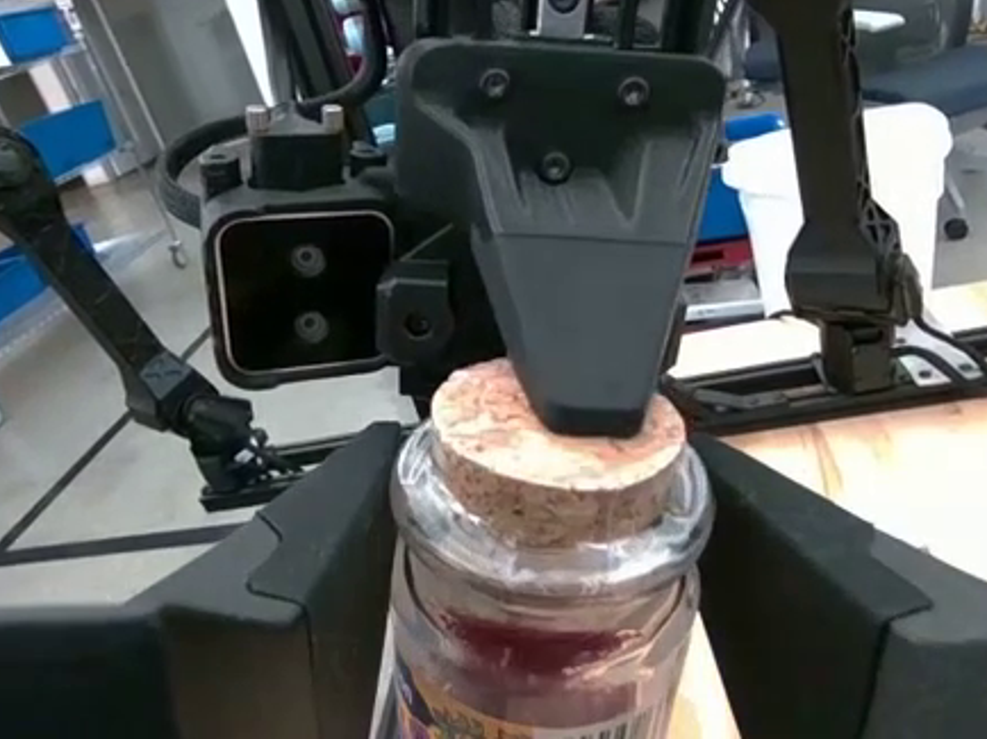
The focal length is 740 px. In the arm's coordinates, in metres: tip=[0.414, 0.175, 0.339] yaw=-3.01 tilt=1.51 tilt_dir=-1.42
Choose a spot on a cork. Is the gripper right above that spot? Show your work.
Cork: pixel (503, 455)
Where the gripper would land: (545, 459)
Gap right in the image ≈ -0.002 m
Gap up in the image ≈ -0.023 m
Image right, in the arm's axes = (cos(yaw), sin(yaw)) = (cos(-3.01), sin(-3.01)) = (-0.991, -0.131)
Image up, in the arm's axes = (-sin(yaw), cos(yaw)) = (0.131, -0.991)
Move = gap right × image right + gap up × image up = -0.002 × (-0.991, -0.131) + (-0.023) × (0.131, -0.991) = (-0.001, 0.023) m
New position = tip + move = (0.414, 0.175) + (-0.001, 0.023) = (0.413, 0.198) m
Distance to move = √((-0.001)² + 0.023²) = 0.023 m
Lined up (within 0.02 m)? 0.023 ≥ 0.02, so no
